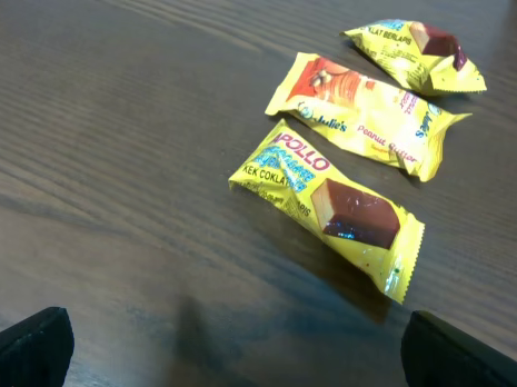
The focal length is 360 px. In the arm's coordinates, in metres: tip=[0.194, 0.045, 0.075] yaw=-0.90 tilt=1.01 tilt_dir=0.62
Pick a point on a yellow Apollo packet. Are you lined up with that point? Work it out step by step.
Yellow Apollo packet: pixel (359, 222)
Spot straight below the gripper: (216, 368)
Offset right in the picture ≈ 0.071 m
Offset up in the picture ≈ 0.066 m
Picture right, in the arm's axes = (cos(yaw), sin(yaw)) = (cos(-0.90), sin(-0.90)) = (0.622, -0.783)
Picture up, in the arm's axes = (-sin(yaw), cos(yaw)) = (0.783, 0.622)
Move = offset right * picture right + offset up * picture up = 0.071 * (0.622, -0.783) + 0.066 * (0.783, 0.622) = (0.096, -0.015) m
Goal = tip + move = (0.194, 0.045) + (0.096, -0.015) = (0.290, 0.030) m
Length of the move = sqrt(0.096^2 + (-0.015)^2) = 0.097 m
Lined up (within 0.02 m)? 0.097 >= 0.02, so no
